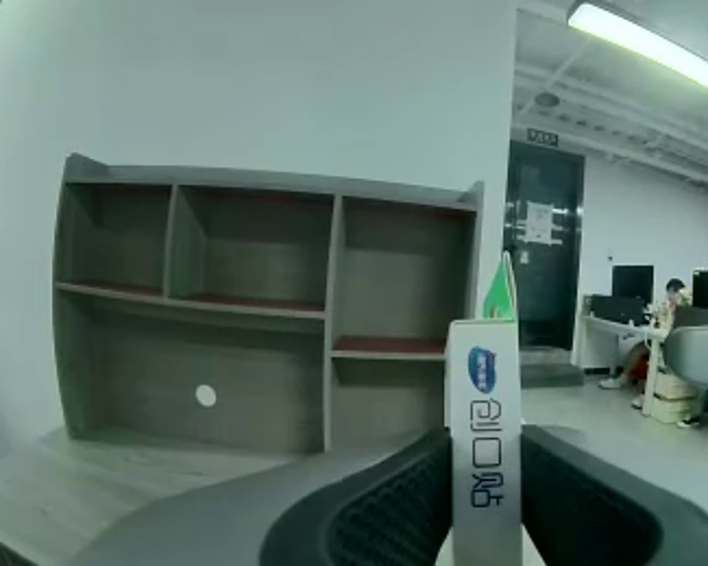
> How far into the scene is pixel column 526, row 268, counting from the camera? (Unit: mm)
3271 mm.
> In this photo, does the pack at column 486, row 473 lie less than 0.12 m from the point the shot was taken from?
Yes.
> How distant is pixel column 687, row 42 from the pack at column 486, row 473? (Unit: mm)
2862 mm.
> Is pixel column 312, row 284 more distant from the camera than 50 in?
No.
